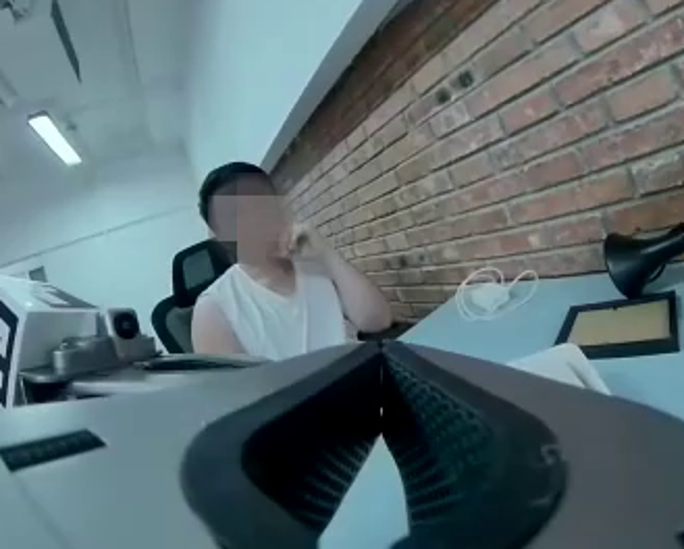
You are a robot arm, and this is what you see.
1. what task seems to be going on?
no clear task is going on, as the gripper doesn't seem to be holding anything and the person is just sitting there.
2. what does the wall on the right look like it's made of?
it looks like it's made of reddish-brown bricks.
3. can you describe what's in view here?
a person in a white sleeveless top sits in an office-style chair with a hand near their blurred-out face, next to a brick wall. a light-coloured table on the right holds a white cable, a dark-framed flat item and a black cone-shaped object, and there's some equipment on the left. the dark gripper jaws fill the bottom of the view.
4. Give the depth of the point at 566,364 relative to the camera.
about 251 mm
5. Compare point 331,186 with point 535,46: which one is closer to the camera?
point 535,46
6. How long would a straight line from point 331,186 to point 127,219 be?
about 3897 mm
